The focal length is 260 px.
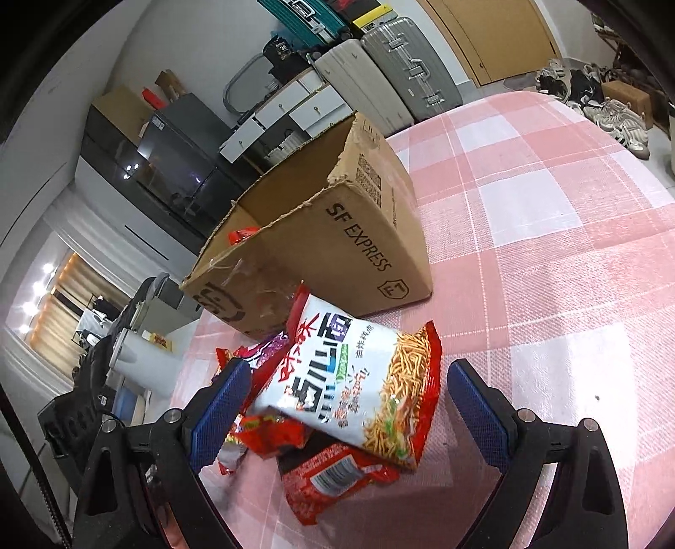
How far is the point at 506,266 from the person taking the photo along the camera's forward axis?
167 millimetres

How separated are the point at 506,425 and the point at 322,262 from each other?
14.2cm

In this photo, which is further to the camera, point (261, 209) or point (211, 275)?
point (261, 209)

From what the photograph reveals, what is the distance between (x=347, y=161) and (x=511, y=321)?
14.3 cm

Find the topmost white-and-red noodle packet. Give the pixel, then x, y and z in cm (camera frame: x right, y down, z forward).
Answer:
(349,388), at (0.1, 5.2, 13.2)

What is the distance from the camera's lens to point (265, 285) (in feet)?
0.66

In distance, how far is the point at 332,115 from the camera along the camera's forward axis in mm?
1771

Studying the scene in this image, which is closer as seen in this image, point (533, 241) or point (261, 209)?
point (533, 241)

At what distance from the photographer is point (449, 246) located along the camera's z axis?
212 millimetres

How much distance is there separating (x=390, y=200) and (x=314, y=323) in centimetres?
9.7

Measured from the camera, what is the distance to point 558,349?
11.4cm

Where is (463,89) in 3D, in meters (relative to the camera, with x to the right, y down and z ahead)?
(1.049, -1.839, 1.651)

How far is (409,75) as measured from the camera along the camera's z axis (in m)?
1.39

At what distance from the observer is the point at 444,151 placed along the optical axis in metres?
0.31

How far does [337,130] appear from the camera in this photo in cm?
25.1

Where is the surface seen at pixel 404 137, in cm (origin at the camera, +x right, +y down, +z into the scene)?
(10.3, -28.4, 41.1)

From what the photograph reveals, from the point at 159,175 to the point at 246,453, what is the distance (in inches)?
121.79

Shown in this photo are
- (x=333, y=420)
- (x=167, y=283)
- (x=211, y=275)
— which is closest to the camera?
(x=333, y=420)
